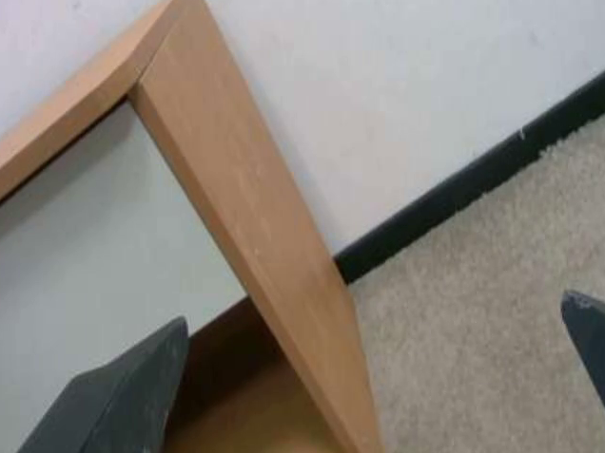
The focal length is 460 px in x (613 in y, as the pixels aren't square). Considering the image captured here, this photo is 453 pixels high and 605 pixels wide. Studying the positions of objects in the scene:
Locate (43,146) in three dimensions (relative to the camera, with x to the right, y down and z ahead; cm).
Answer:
(-17.9, -4.1, 33.6)

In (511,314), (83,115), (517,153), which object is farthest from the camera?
(517,153)

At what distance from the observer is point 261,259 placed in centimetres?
43.9

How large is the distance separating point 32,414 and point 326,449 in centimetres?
31.0

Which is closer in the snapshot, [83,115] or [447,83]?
[83,115]

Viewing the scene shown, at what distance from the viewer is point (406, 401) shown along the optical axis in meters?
0.616

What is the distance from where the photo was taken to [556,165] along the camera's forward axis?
75.5 cm

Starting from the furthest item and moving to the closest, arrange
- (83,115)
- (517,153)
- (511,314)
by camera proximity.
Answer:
(517,153)
(511,314)
(83,115)

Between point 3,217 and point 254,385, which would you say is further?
point 254,385

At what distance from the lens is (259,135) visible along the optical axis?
0.635 meters

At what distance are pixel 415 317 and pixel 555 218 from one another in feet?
0.799

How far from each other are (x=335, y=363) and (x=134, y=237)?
10.24 inches

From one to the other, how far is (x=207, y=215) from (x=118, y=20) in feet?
1.283

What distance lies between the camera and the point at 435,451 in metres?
0.545

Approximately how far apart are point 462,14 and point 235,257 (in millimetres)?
518

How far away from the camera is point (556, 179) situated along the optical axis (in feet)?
2.405

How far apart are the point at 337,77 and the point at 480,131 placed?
27.2 centimetres

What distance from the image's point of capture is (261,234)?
46.7 centimetres

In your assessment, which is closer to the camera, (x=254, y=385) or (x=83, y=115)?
(x=83, y=115)

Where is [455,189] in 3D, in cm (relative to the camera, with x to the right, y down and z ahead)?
(27.6, -5.0, 81.8)

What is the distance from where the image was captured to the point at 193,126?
1.349 ft

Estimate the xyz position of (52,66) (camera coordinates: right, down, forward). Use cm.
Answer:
(-34.7, -16.6, 68.2)

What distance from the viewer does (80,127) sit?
1.106 ft
